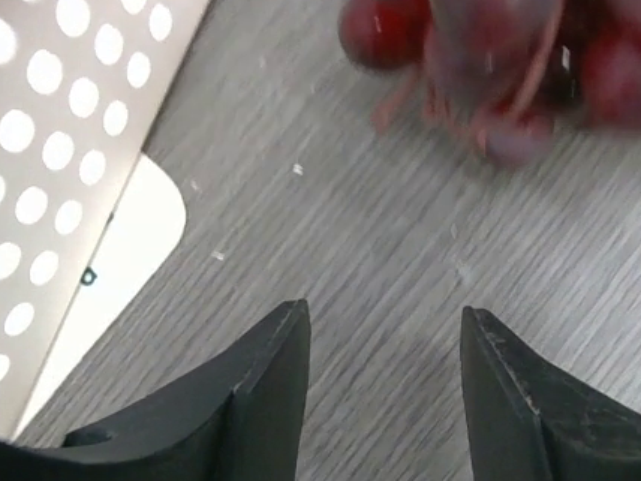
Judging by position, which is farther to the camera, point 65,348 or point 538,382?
point 65,348

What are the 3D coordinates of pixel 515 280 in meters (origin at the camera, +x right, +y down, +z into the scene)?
(0.054, 0.011, 0.175)

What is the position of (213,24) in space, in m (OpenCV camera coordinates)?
(-0.033, -0.069, 0.211)

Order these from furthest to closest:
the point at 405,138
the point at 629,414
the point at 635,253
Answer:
the point at 405,138 > the point at 635,253 > the point at 629,414

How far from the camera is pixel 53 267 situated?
185 mm

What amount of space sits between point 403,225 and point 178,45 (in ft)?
0.282

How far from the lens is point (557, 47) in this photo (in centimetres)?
10.9

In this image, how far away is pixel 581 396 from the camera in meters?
0.089

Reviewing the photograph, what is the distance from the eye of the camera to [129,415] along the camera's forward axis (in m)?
0.091

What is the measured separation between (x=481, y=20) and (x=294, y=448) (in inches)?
3.37

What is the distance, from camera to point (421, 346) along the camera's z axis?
0.178 metres

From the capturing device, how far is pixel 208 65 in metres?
0.208

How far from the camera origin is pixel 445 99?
12.9 cm

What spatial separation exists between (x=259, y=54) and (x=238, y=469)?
0.150 meters

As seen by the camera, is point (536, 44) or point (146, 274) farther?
point (146, 274)

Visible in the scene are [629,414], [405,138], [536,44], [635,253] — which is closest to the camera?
[629,414]

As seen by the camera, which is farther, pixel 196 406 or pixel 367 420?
pixel 367 420

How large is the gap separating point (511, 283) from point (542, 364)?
7.3 centimetres

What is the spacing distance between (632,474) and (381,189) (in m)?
0.149

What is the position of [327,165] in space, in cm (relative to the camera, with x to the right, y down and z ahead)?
(0.3, -2.2, 19.4)

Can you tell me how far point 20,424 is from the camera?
20.1 cm

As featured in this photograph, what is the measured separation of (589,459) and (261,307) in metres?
0.143

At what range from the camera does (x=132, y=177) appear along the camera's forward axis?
207 mm
